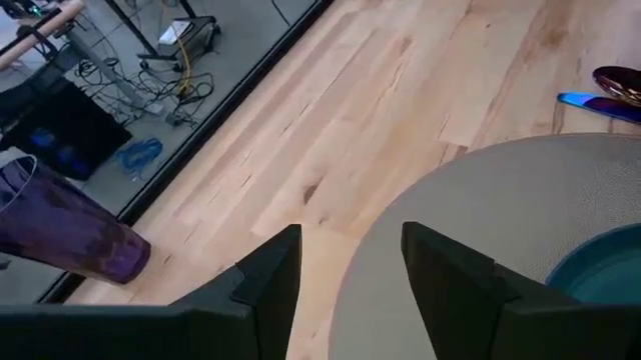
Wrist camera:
### In end-effector terms, how much left/right and up/down until the tool tip points at the round teal plate at (x=595, y=275)? No need to be exact.
right 170 millimetres and down 75 millimetres

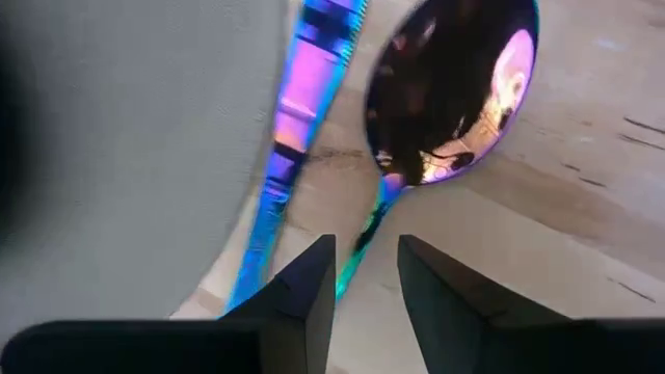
### In end-effector terms, how much left/right and up/down until the tool tip points at the spoon at (x=451, y=78)? No need to be exact.
right 21 millimetres and up 52 millimetres

